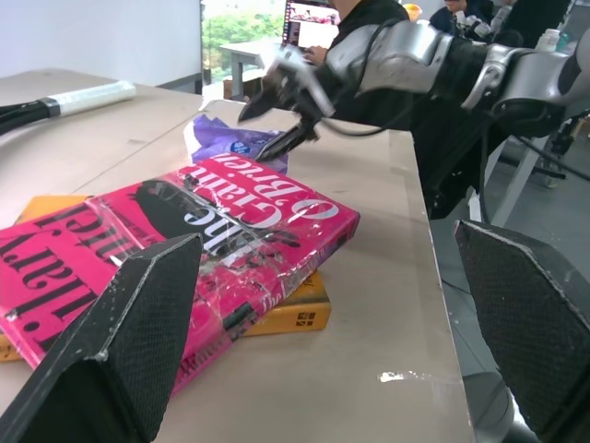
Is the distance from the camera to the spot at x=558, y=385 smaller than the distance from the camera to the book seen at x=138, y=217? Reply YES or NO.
YES

